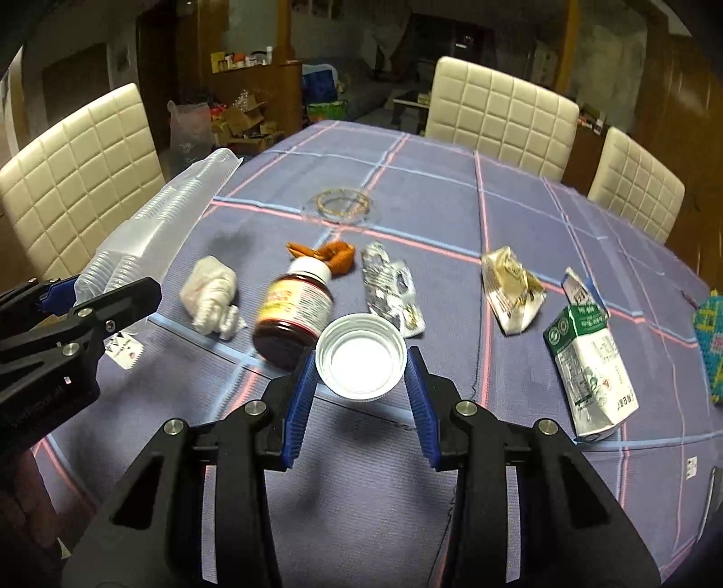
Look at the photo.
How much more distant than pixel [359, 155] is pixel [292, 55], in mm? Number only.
1179

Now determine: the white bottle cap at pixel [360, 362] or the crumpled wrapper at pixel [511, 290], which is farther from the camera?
crumpled wrapper

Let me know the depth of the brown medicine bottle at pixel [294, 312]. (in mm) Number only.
150

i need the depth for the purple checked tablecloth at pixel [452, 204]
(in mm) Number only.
326

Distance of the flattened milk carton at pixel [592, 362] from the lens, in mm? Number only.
141

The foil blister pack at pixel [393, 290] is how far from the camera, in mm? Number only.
190

